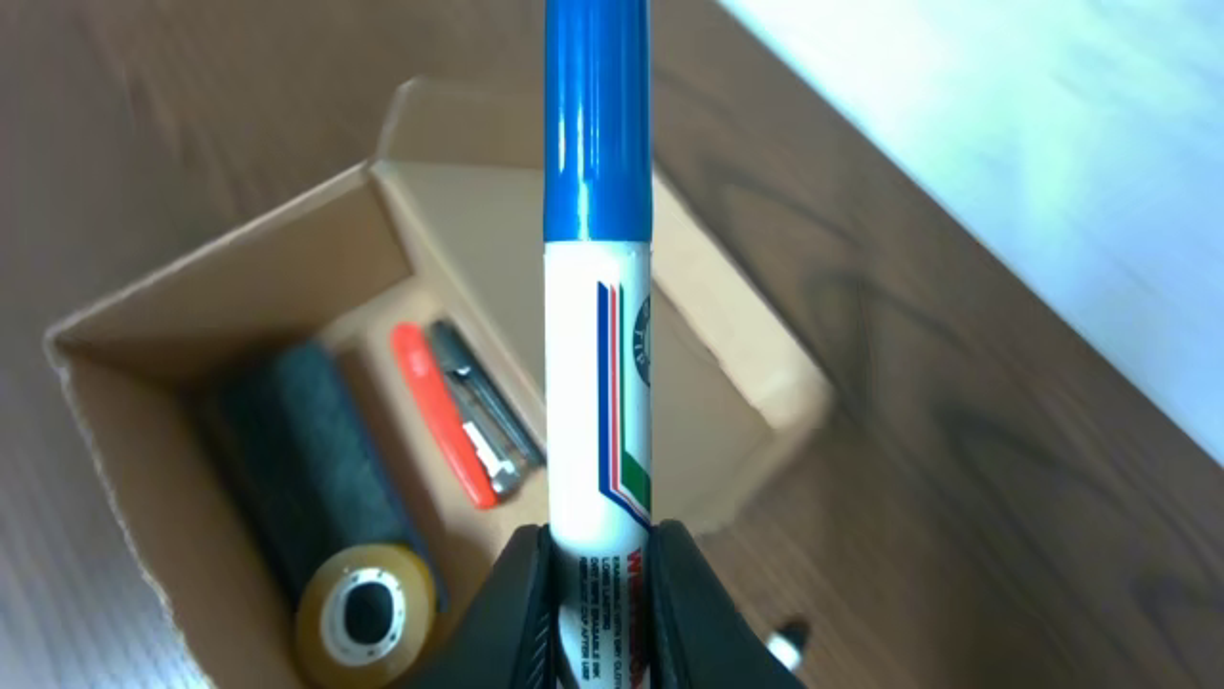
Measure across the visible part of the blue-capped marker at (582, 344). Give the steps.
Real size ≈ 1.4 cm
Edge pixels: (546, 344), (649, 344)
Size in pixels = 649 - 546 = 103 px
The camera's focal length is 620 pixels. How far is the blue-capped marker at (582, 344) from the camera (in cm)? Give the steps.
Depth = focal length * real size / size in pixels = 620 * 1.4 / 103 = 8.4 cm
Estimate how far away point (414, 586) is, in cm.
26.1
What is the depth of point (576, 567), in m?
0.084
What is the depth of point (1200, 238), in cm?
33.0
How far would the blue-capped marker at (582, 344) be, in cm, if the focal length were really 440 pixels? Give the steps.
Depth = focal length * real size / size in pixels = 440 * 1.4 / 103 = 6.0 cm
